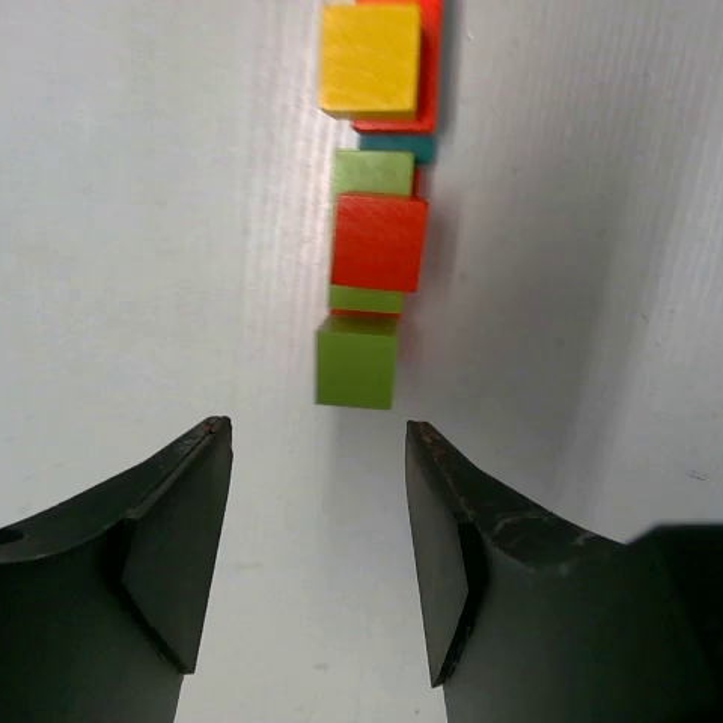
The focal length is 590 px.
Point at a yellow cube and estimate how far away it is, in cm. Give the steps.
Position in the image: (369, 41)
Endpoints: (321, 59), (417, 61)
Apparent size = √((417 − 321)² + (61 − 59)²) = 96 px
Actual size ≈ 2.4 cm
Distance from the camera = focal length × actual size / apparent size = 590 × 2.4 / 96 = 14.8 cm
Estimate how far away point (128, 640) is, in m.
0.082
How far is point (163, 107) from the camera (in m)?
0.217
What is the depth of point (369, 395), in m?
0.184
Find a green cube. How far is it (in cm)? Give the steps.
Position in the image: (356, 345)
Endpoints: (317, 360), (395, 364)
Apparent size = √((395 − 317)² + (364 − 360)²) = 78 px
Actual size ≈ 2.4 cm
Distance from the camera = focal length × actual size / apparent size = 590 × 2.4 / 78 = 18.2 cm
